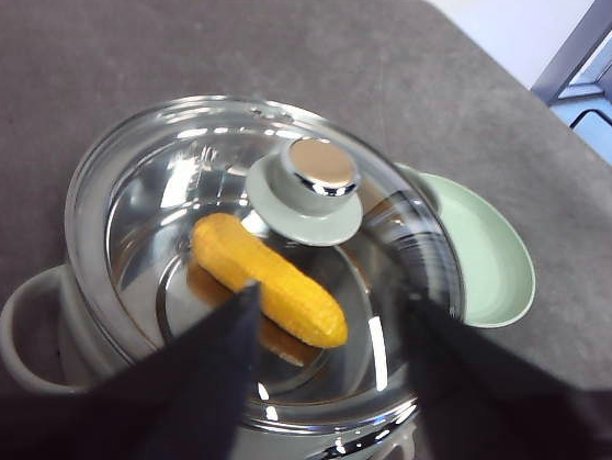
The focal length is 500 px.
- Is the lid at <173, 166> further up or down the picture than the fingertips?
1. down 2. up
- 2
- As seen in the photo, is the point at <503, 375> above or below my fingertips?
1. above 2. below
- 2
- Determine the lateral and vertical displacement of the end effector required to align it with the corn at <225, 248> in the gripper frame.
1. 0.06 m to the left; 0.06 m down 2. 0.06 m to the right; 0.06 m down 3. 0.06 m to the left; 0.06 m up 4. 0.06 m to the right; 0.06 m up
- 1
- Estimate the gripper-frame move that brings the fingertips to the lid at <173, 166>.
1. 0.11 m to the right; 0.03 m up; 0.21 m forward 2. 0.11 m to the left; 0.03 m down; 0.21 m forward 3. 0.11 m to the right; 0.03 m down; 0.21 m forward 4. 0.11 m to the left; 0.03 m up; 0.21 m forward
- 2
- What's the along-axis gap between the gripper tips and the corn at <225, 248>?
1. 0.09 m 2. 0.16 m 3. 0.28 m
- 2
